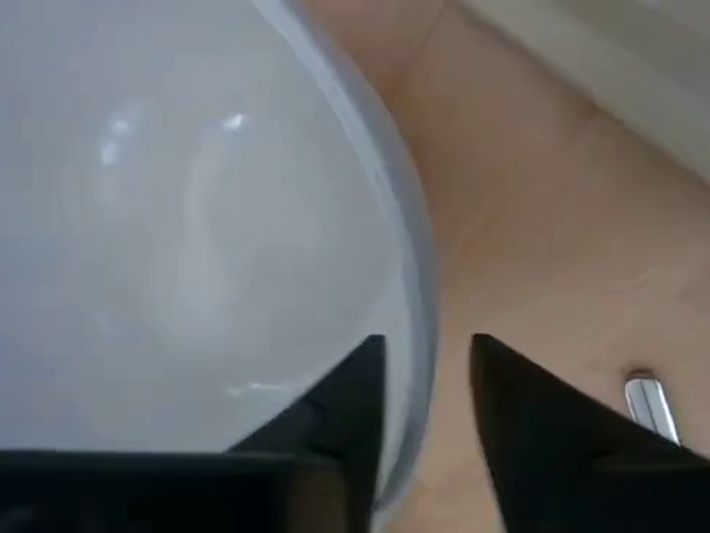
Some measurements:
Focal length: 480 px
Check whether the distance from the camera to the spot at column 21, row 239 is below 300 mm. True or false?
true
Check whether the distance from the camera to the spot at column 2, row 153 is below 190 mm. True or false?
true
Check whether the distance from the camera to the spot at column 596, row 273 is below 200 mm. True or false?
true
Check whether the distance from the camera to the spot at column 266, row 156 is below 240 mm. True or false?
true
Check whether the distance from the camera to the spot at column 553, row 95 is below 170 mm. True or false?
true
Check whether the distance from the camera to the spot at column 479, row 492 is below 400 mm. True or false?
true
